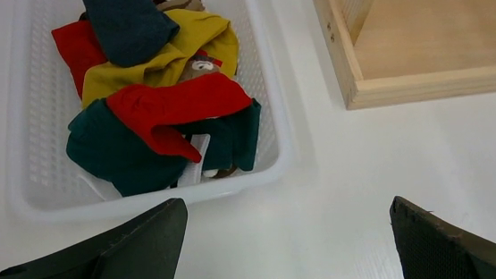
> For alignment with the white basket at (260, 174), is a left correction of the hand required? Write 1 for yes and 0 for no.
1
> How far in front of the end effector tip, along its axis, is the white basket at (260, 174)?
5.0 in.
